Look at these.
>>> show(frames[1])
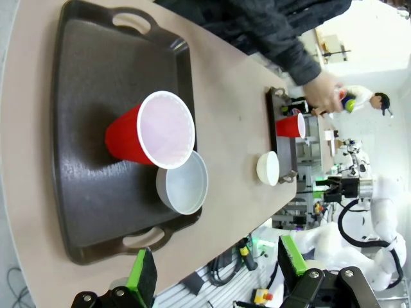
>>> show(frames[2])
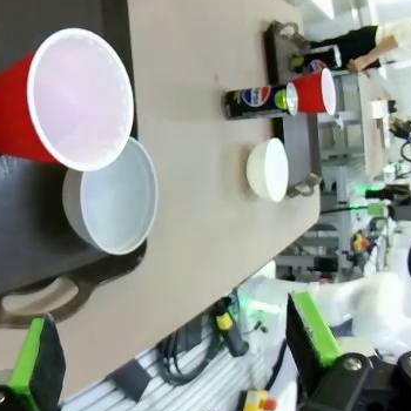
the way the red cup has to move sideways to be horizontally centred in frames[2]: left.
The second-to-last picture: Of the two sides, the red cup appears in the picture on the right.
